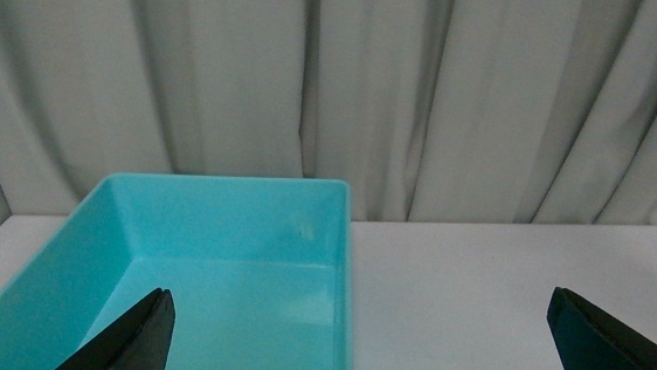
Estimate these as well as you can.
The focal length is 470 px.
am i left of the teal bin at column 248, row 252 No.
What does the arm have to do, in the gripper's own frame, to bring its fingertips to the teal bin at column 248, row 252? 3.0 in left, 9.1 in down and 12.6 in forward.
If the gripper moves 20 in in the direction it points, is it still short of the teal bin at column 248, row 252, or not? No.
